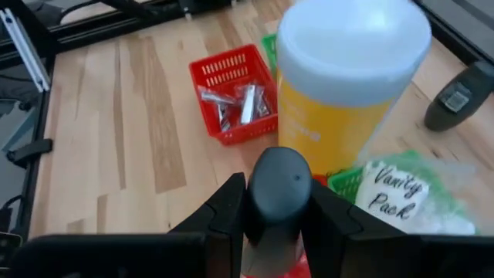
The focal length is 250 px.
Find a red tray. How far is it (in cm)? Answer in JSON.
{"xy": [227, 70], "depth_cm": 43.2}
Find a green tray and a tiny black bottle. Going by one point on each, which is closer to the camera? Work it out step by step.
Green tray: at (270, 38), depth ≈ 41.7 cm
Tiny black bottle: at (461, 96), depth ≈ 29.7 cm
Comparison: 29.7 < 41.7
Closer: tiny black bottle
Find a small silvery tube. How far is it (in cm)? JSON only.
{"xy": [249, 95], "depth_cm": 40.2}
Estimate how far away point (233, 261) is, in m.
0.07
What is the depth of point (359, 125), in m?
0.20
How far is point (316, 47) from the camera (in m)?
0.17
